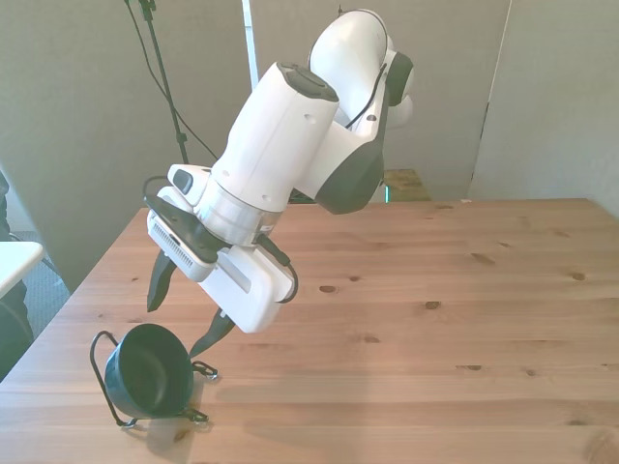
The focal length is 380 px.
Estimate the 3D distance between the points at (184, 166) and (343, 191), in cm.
18.2
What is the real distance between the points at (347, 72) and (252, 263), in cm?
33.5
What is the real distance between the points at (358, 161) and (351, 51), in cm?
22.0
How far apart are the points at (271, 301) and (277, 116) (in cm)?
18.6
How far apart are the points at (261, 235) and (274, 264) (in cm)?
3.5
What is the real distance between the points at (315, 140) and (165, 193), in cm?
19.6
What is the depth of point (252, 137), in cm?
34.7
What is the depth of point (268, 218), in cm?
39.1
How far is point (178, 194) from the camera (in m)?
0.424
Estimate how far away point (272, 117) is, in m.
0.338
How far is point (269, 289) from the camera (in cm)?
38.3
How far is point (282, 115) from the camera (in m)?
0.337
